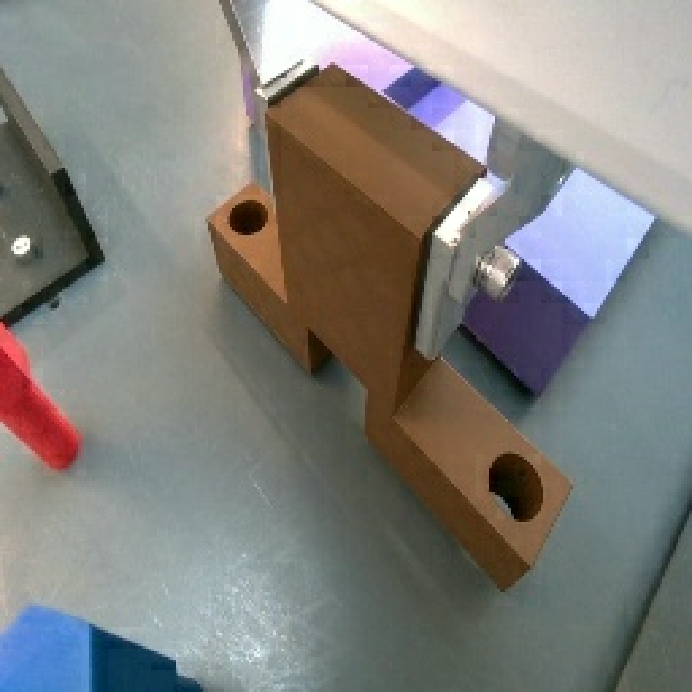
Prompt: What's the depth of the point at (266,187) in this frame?
[a] 52.0 cm
[b] 26.3 cm
Response: [b] 26.3 cm

Prompt: The point at (98,501) vs the point at (506,368): is the first one nearer the camera?
[a] Yes
[b] No
Response: [a] Yes

Prompt: is the camera less than 9.7 cm away from the point at (506,671)
[a] Yes
[b] No
Response: [b] No

Prompt: The point at (195,282) or the point at (66,555), which one's closer?
[a] the point at (66,555)
[b] the point at (195,282)
Response: [a] the point at (66,555)

Prompt: What depth would a depth sensor at the camera report for the point at (512,82)?
[a] 73.2 cm
[b] 15.3 cm
[c] 33.4 cm
[d] 7.0 cm
Response: [d] 7.0 cm

